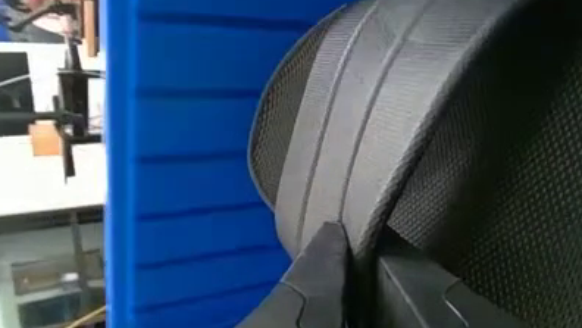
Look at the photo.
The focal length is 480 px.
Answer this for the image: the surface at (177, 81) closer to the camera than the surface at (63, 303)?
Answer:
yes
Give the depth of the surface at (143, 40) relative to the camera. (in centimeters) Just the number.
Answer:
18.5
Depth estimate for the surface at (509, 66), please. (in centimeters) Just the number.
Answer:
13.2
Depth to the surface at (410, 41), please. (in centimeters) Just the number.
Answer:
9.8
Which of the surface at (346, 258) or the surface at (540, 231) is the shorter distance from the camera?
Answer:
surface at (346, 258)
